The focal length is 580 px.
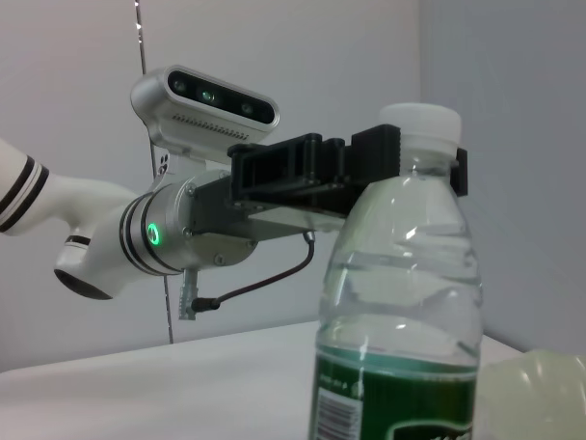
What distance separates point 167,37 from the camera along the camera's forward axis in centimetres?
74.0

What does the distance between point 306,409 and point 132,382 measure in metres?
0.215

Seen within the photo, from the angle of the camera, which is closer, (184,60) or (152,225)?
(152,225)

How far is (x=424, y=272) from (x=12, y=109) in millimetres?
637

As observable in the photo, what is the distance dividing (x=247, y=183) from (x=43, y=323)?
2.063ft

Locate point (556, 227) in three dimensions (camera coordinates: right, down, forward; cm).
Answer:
(28.8, 0.8, 64.2)

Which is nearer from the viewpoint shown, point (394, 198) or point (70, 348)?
point (394, 198)

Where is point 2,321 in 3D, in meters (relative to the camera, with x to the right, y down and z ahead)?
(-0.356, 0.125, 0.722)

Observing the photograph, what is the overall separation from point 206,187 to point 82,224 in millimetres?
205

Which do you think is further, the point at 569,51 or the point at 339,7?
the point at 339,7

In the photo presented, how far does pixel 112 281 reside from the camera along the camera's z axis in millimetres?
429

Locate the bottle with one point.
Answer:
(398, 316)

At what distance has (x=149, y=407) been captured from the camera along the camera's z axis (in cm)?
59.7

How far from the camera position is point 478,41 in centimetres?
74.2

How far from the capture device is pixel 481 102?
2.449 ft

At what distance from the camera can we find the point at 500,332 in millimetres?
756

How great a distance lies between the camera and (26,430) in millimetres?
562

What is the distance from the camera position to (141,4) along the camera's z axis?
28.38 inches
